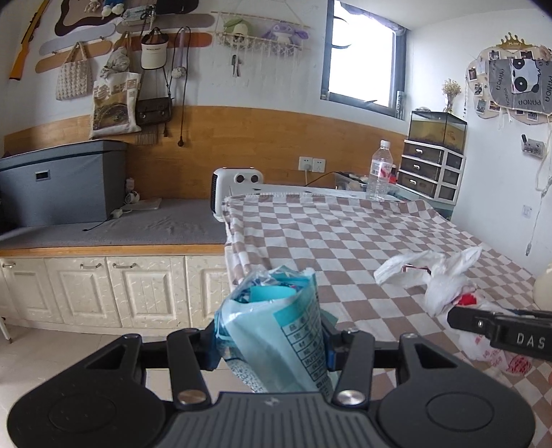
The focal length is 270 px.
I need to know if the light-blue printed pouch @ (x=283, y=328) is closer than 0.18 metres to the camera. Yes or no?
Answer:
yes
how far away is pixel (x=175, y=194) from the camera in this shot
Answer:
approximately 1.53 metres
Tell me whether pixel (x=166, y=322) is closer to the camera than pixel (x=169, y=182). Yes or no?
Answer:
yes
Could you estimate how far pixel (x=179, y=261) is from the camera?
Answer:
approximately 1.05 metres
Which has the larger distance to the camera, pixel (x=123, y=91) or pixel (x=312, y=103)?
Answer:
pixel (x=312, y=103)
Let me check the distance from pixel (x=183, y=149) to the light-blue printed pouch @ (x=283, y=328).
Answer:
approximately 1.54 metres
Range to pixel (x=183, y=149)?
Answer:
approximately 1.45 metres
